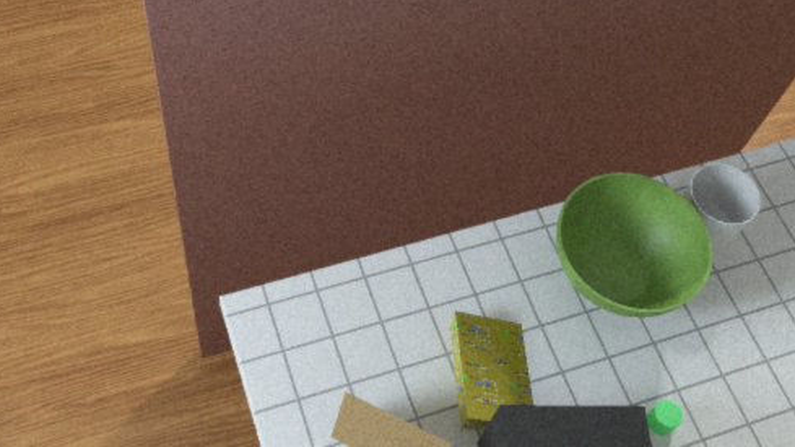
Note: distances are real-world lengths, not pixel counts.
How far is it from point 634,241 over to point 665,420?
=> 22.5 cm
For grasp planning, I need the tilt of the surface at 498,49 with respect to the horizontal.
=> 90 degrees
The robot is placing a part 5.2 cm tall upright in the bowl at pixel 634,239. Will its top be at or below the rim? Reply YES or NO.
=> YES
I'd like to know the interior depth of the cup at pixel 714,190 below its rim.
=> 7.3 cm
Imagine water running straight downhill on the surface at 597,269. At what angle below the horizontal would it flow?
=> 0 degrees
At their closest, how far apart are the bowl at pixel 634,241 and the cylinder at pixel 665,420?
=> 8.9 cm
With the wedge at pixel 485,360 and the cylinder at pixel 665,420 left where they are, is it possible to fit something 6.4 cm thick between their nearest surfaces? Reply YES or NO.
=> YES
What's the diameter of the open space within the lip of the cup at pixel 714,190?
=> 8.0 cm
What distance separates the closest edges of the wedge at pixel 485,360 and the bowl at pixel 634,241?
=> 7.4 cm
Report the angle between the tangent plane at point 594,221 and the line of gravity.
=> 40 degrees
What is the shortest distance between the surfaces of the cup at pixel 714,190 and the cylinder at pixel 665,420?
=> 21.1 cm
